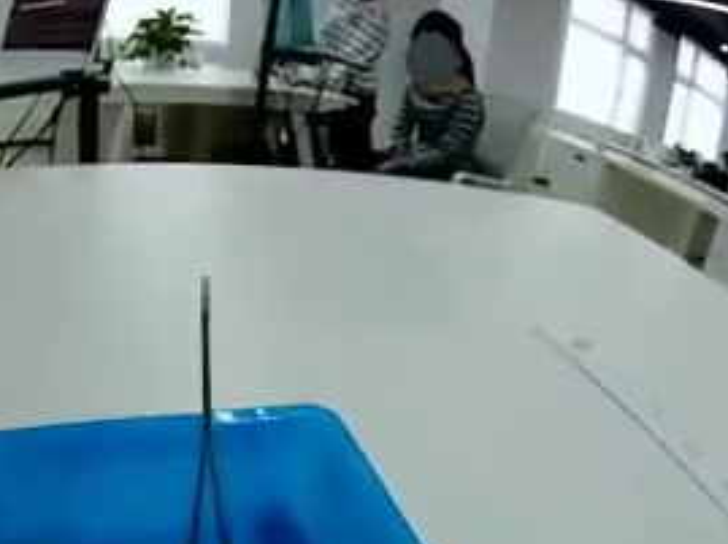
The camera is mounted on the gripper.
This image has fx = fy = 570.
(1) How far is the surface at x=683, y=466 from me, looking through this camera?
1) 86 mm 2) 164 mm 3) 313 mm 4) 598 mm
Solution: 3
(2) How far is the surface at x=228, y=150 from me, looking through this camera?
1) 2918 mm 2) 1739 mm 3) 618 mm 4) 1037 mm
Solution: 1
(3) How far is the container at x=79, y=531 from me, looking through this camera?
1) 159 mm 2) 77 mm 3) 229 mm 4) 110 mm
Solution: 1
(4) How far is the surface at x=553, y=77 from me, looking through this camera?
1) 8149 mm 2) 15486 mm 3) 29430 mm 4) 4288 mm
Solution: 4
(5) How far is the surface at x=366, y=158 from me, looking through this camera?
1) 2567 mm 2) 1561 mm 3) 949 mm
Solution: 1
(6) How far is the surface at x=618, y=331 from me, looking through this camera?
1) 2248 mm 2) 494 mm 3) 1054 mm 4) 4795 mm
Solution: 2
